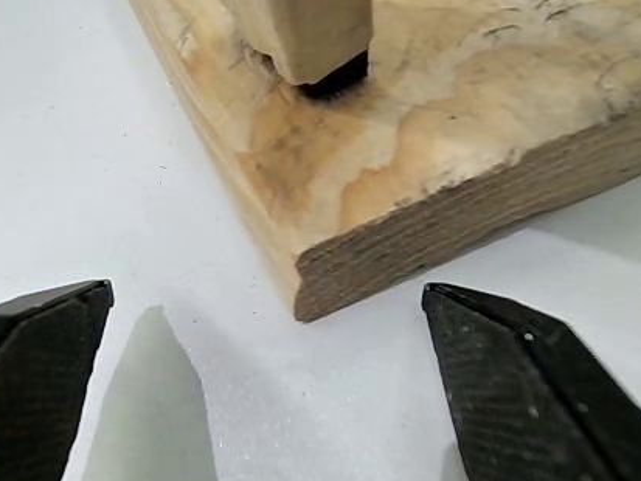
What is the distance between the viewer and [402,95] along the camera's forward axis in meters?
0.101

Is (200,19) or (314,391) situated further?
(200,19)

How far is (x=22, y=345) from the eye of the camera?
0.064m

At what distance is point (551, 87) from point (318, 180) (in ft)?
0.183

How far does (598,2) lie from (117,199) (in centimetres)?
13.4

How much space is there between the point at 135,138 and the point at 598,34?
0.409 ft

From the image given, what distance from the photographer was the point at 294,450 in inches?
3.71

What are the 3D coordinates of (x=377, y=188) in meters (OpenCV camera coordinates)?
(0.011, -0.010, 0.096)

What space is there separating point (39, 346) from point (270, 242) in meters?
0.048

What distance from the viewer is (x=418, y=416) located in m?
0.098

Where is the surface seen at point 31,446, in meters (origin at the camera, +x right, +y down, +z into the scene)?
(-0.043, 0.031, 0.065)

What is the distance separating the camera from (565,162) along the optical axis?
0.354ft

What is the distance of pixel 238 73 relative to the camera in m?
0.119

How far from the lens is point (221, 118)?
111 mm

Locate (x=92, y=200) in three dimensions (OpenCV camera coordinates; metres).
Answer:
(-0.065, -0.011, 0.130)

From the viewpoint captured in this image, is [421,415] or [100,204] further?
[100,204]

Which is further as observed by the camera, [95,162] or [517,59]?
[95,162]

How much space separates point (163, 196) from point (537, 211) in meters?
0.098

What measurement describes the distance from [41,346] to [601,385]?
7.9 cm

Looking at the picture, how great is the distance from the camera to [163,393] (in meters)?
0.101

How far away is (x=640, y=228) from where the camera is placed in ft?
0.402
